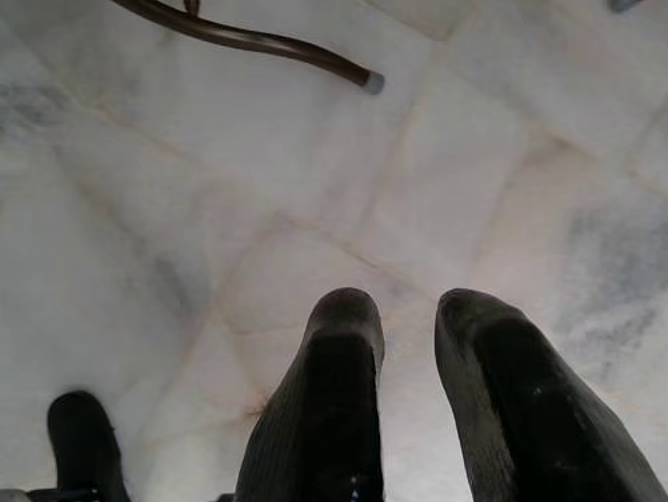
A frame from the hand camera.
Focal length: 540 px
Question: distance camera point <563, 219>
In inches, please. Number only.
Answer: 25.7

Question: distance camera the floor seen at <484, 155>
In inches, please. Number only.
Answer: 26.3

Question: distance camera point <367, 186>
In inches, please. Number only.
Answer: 26.4

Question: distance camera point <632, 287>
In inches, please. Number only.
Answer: 25.1

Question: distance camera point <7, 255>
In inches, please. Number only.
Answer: 26.7

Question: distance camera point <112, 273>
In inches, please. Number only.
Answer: 26.4

